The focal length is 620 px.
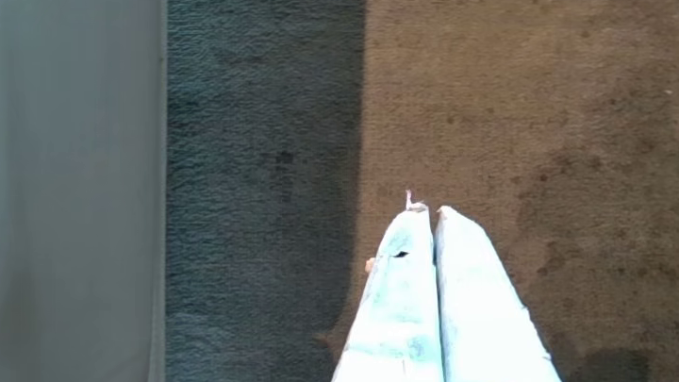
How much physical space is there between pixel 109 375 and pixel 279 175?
27.9 cm

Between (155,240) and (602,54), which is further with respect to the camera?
(602,54)

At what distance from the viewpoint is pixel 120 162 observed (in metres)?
0.336

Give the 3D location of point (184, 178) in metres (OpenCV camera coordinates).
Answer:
(-0.146, -0.010, 0.592)

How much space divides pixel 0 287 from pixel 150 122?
0.181 meters

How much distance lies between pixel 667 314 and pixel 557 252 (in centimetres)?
12.0

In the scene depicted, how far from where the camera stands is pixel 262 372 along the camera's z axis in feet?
1.919

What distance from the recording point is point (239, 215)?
587 millimetres

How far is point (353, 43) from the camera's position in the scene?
57.6 centimetres

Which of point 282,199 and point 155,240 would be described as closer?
point 155,240

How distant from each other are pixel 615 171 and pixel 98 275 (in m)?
0.450

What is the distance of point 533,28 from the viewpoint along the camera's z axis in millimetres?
559

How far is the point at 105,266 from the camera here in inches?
12.57

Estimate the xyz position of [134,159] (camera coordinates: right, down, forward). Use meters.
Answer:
(-0.116, -0.017, 0.360)

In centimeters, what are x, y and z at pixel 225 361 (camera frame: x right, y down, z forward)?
(-11.0, 16.7, 58.8)

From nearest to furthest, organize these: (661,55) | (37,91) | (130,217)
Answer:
1. (37,91)
2. (130,217)
3. (661,55)

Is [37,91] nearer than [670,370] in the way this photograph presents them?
Yes

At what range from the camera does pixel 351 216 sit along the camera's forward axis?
1.892 feet

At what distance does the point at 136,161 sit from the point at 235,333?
272mm

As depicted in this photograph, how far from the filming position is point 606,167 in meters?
0.553

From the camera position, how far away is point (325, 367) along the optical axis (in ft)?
1.894

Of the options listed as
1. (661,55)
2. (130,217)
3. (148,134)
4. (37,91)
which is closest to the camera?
(37,91)

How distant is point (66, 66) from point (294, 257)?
1.111 ft
